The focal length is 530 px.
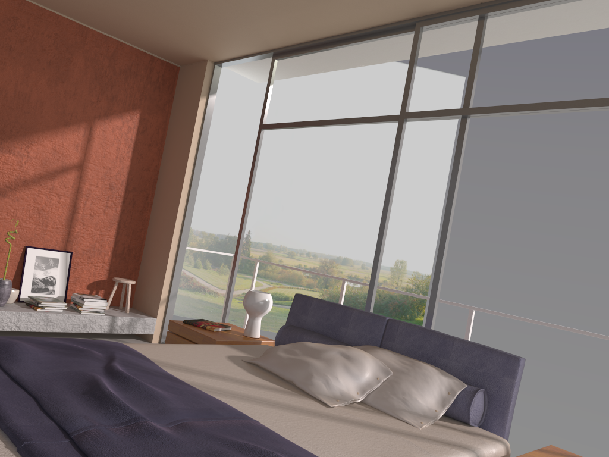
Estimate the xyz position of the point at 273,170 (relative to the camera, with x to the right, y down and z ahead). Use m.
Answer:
(-1.33, -2.51, 22.84)

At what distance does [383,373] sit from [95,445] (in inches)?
62.3

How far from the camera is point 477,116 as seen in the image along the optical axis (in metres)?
3.55

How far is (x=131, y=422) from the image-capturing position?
171 centimetres

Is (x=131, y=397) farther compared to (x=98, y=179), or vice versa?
(x=98, y=179)

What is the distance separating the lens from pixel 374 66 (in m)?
23.4

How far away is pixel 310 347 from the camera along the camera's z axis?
9.63 ft

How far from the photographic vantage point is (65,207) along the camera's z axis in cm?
548

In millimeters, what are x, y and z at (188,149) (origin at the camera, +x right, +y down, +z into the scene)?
(-1281, -875, 5812)

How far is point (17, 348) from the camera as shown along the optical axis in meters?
2.30

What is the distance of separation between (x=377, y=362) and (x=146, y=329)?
3522mm

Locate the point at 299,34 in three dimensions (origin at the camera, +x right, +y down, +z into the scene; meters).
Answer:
(-0.05, -1.73, 4.70)

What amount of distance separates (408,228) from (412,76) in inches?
778

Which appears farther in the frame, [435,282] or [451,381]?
[435,282]

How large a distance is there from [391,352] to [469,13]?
2.40 metres

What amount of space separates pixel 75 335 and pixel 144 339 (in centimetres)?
72

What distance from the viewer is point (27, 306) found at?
16.5 ft

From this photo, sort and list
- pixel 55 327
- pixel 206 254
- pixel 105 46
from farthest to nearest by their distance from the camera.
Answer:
pixel 206 254 → pixel 105 46 → pixel 55 327

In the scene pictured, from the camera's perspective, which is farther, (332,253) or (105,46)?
(332,253)

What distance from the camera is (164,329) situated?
5742 mm

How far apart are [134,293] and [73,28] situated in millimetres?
2900

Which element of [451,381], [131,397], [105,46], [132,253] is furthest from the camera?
[132,253]

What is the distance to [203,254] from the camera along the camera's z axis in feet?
73.7
